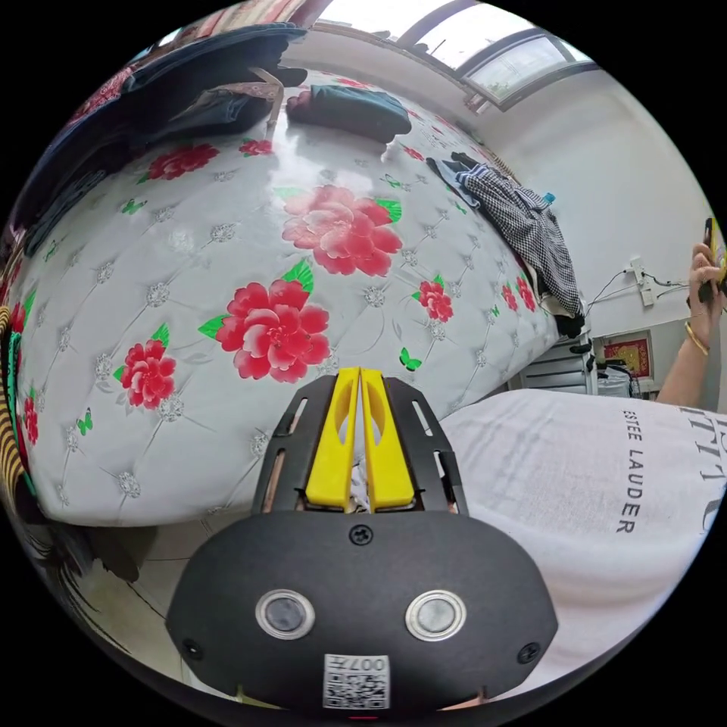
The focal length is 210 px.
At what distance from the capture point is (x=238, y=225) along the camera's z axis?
0.232m

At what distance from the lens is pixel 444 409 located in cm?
33.9

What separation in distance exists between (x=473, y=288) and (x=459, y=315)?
11.1 centimetres

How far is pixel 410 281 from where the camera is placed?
343mm

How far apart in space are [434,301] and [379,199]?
240mm

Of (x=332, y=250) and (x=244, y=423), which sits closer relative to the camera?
(x=244, y=423)

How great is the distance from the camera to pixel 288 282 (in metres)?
0.257

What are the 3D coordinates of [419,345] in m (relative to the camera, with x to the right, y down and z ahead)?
(0.083, -0.037, 0.327)

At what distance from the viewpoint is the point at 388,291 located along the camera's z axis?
0.320 m

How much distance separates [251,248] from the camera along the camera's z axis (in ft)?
0.780

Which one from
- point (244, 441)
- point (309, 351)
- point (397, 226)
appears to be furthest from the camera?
point (397, 226)

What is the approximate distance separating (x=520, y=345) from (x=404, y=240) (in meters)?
0.419

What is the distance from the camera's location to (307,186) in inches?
11.26

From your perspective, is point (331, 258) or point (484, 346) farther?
point (484, 346)

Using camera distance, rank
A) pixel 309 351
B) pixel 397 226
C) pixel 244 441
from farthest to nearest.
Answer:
pixel 397 226 → pixel 309 351 → pixel 244 441

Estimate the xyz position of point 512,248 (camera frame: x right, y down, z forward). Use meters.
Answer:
(0.559, -0.462, 0.622)

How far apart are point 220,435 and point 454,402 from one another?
0.352 meters

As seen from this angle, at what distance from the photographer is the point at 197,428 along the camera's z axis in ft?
0.610

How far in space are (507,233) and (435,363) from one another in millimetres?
669

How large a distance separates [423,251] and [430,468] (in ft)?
1.359

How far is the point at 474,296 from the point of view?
16.69 inches

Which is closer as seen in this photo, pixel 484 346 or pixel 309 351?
pixel 309 351

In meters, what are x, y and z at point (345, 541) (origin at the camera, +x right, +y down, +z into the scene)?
(-0.005, 0.045, 0.044)
